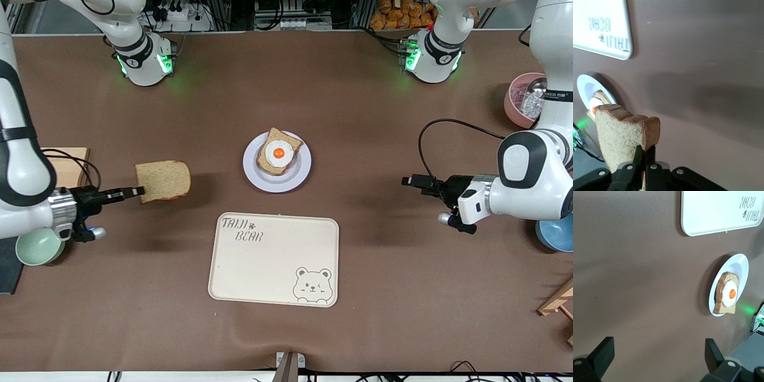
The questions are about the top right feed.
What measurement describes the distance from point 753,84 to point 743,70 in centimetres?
2.5

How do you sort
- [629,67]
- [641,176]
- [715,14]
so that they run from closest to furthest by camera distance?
[641,176], [715,14], [629,67]

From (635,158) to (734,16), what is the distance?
0.677ft

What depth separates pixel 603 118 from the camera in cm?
19.2

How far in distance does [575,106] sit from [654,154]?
79.3cm

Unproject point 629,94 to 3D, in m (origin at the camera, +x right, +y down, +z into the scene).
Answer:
(-0.108, -0.002, 0.433)

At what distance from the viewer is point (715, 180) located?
40.7 centimetres

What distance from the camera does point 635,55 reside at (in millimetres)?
341

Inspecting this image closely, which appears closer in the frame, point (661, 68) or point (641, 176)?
point (641, 176)

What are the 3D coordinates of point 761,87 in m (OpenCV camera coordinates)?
(0.132, -0.012, 0.234)

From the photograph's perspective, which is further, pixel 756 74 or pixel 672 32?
pixel 672 32

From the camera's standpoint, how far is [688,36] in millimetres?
255

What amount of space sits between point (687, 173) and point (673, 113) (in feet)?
0.862

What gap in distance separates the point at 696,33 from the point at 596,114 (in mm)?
188

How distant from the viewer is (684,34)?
258 millimetres

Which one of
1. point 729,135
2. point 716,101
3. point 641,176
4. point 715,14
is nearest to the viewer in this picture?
point 641,176

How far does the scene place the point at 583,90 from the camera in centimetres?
52.8

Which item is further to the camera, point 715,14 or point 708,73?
point 708,73

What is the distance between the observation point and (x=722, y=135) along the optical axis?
0.320 m

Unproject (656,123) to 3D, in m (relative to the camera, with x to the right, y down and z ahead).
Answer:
(-0.012, 0.029, 0.163)

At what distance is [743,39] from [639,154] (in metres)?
0.193

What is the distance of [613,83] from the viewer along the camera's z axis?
1.479 feet

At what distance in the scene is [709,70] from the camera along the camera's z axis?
26.5 centimetres
